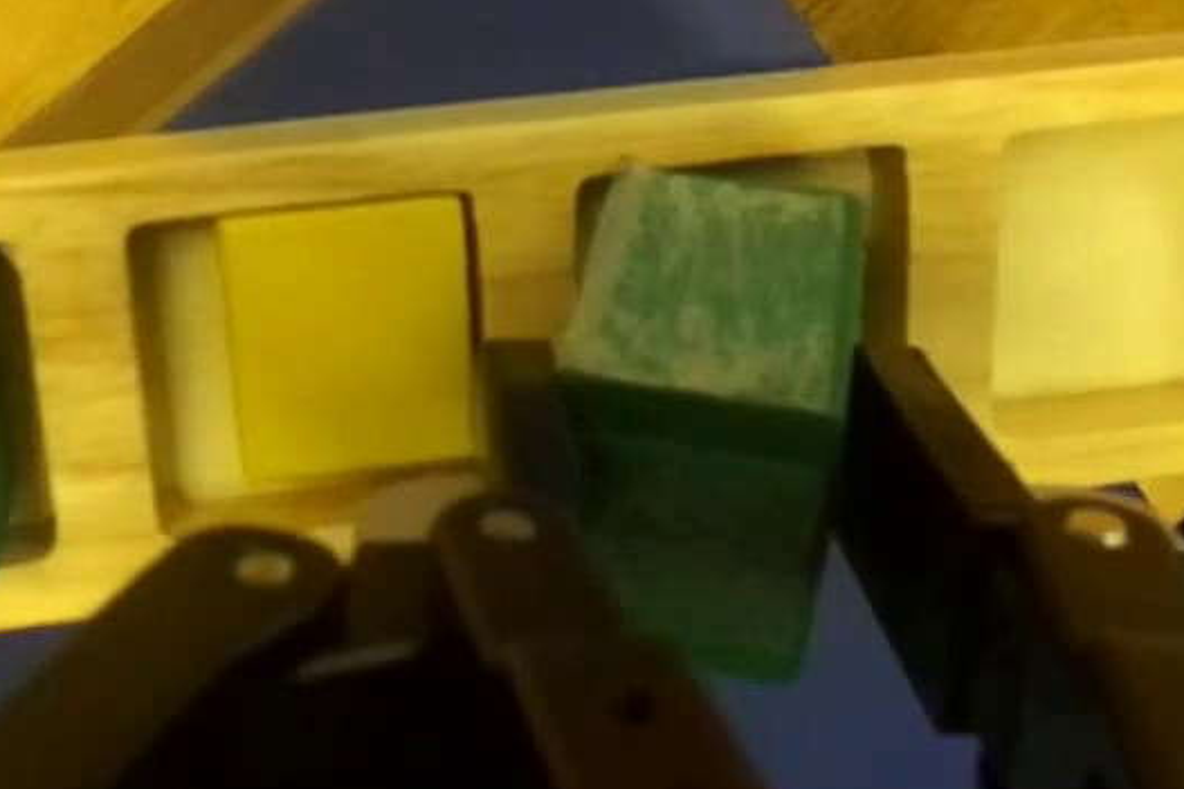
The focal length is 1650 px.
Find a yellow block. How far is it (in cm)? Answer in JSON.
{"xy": [349, 293], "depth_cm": 17.5}
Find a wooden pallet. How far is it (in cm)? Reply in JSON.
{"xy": [1137, 192], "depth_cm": 18.9}
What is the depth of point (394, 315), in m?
0.177
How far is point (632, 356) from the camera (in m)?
0.153
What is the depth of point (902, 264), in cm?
18.3
